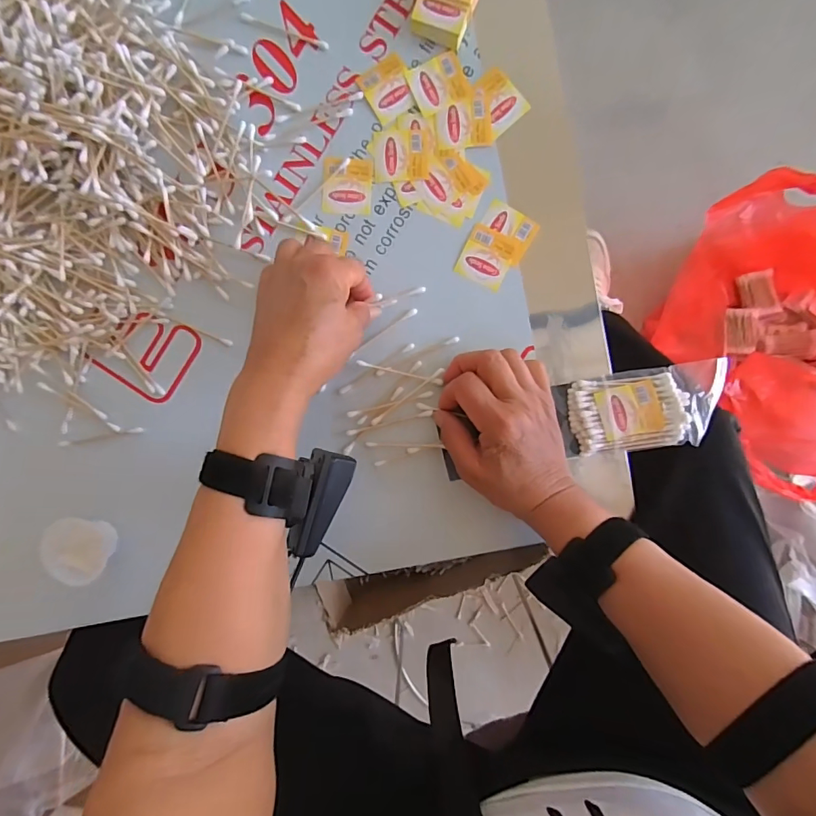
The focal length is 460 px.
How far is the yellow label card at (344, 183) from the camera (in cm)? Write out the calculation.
Endpoints: (349, 157), (349, 216)
True size ≈ 4.7 cm
Apparent size = 216 - 157 = 59 px
Distance = focal length · true size / apparent size = 460 · 4.7 / 59 = 36.6 cm
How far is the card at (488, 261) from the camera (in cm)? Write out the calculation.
Endpoints: (465, 242), (517, 266)
True size ≈ 4.6 cm
Apparent size = √((517 - 465)² + (266 - 242)²) = 57 px
Distance = focal length · true size / apparent size = 460 · 4.6 / 57 = 37.1 cm
